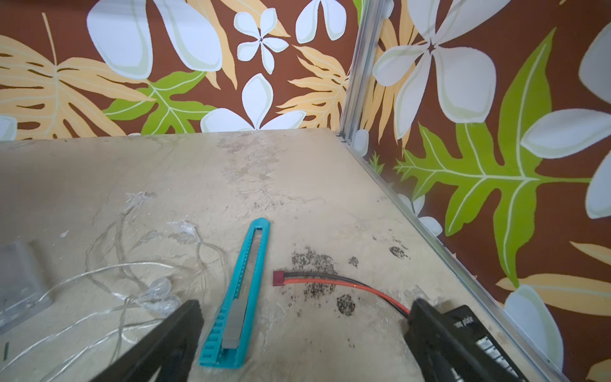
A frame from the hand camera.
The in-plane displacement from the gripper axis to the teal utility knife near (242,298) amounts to 5.8 cm to the left and 8.1 cm down.
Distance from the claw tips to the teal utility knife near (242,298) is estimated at 12.2 cm.
